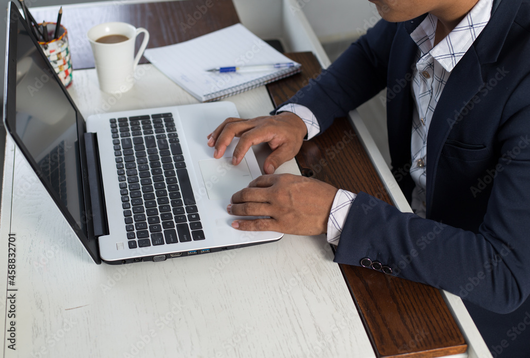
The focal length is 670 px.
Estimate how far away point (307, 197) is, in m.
0.866
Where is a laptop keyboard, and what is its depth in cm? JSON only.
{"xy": [153, 182], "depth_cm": 90.0}
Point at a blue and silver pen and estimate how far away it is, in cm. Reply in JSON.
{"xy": [250, 68], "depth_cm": 112.1}
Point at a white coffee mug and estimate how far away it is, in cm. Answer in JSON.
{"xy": [116, 55], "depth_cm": 103.4}
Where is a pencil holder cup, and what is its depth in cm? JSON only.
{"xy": [58, 52], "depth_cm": 103.6}
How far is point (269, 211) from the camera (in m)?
0.857
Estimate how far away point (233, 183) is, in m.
0.912
